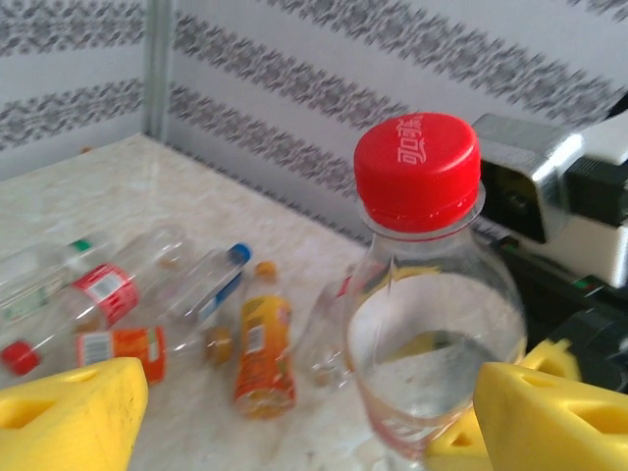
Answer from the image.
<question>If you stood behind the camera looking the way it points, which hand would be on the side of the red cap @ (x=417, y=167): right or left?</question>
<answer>right</answer>
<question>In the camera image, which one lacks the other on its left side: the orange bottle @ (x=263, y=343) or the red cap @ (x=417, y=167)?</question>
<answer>the orange bottle</answer>
